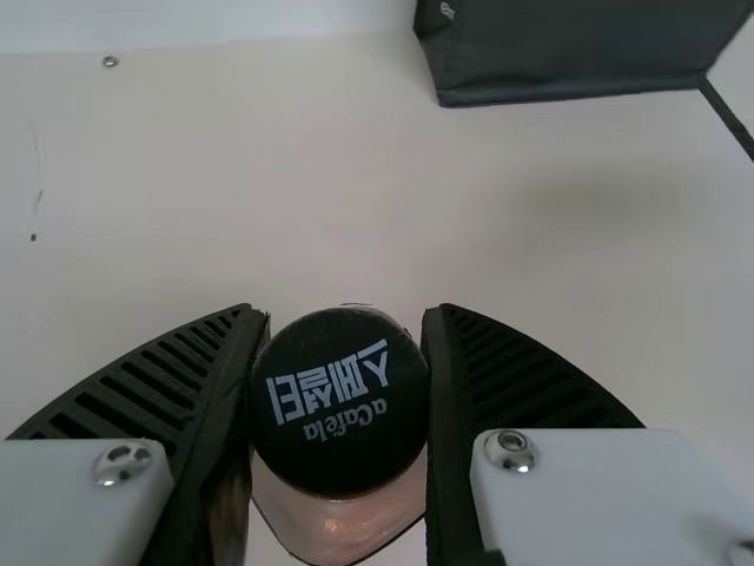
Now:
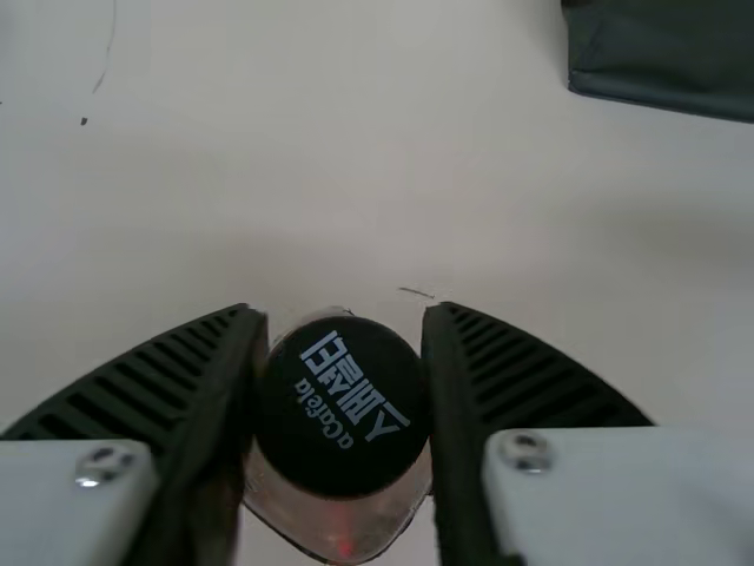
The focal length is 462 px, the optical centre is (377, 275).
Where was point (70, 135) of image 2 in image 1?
[23, 251]
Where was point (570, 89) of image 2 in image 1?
[441, 105]
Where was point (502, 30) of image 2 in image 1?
[375, 70]
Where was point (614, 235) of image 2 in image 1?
[504, 214]
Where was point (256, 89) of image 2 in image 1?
[178, 170]
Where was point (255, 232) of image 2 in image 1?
[208, 291]
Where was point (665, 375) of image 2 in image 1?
[570, 314]
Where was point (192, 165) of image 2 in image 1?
[139, 249]
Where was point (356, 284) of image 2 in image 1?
[304, 310]
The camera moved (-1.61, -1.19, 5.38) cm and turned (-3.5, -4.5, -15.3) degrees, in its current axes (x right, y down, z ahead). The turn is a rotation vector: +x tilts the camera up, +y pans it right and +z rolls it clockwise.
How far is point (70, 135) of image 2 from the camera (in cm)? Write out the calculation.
Same point in image 1: (23, 251)
Lens distortion: small
Without the rotation = (23, 251) rotated by (3.5, 4.5, 15.3) degrees = (95, 141)
Shift in x = 95 − 70 = 25 px
Pixels from centre = 95 − 377 = -282 px
Depth = (focal length × move right − pixels from centre × move ahead) / shift = (462 × (-1.61) − (-282) × 5.38) / 25 = (-743.82 − (-1517.16)) / 25 = 773.34 / 25 = 30.9 cm
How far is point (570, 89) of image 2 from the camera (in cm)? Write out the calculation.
Same point in image 1: (441, 105)
Lens distortion: small
Without the rotation = (441, 105) rotated by (3.5, 4.5, 15.3) degrees = (529, 98)
Shift in x = 529 − 570 = -41 px
Pixels from centre = 529 − 377 = 152 px
Depth = (focal length × move right − pixels from centre × move ahead) / shift = (462 × (-1.61) − 152 × 5.38) / (-41) = (-743.82 − 817.76) / (-41) = -1561.58 / (-41) = 38.1 cm
